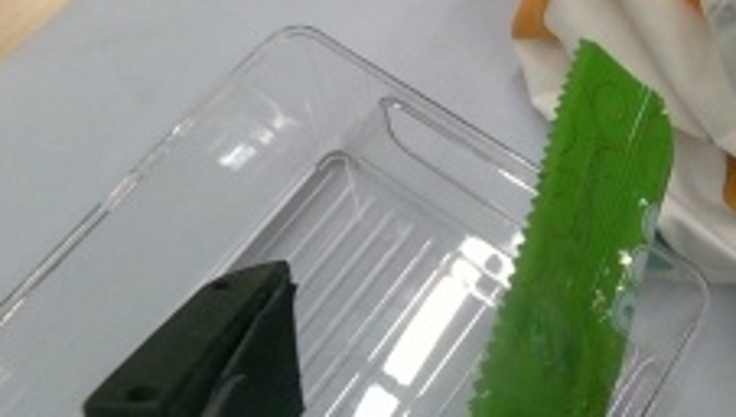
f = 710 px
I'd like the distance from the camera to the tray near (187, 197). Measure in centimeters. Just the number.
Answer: 30.2
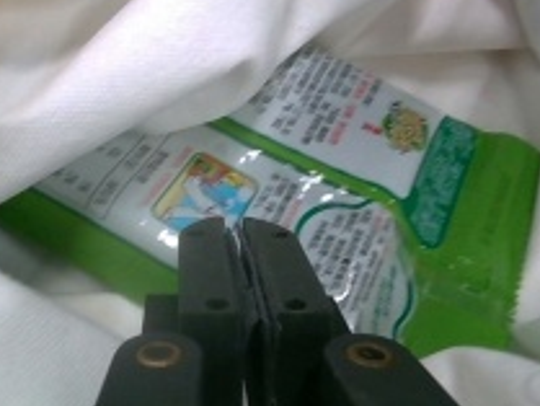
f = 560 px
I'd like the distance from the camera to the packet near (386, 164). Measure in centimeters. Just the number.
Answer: 16.4
